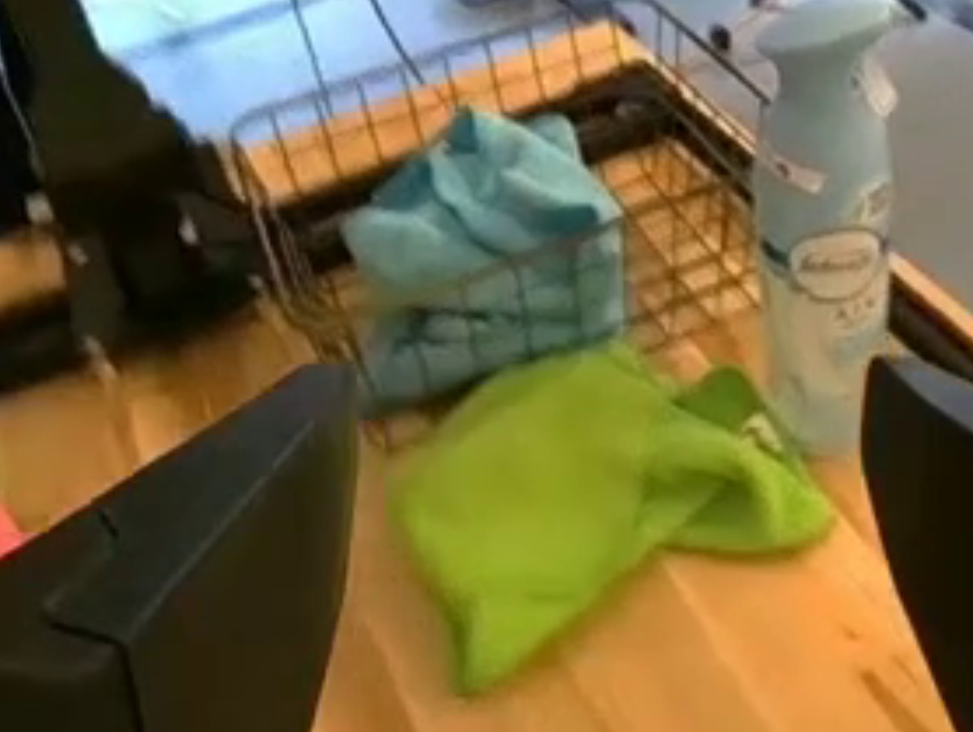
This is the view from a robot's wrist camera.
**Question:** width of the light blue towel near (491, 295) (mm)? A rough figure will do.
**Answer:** 138

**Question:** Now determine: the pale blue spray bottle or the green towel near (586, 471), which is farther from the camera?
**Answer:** green towel

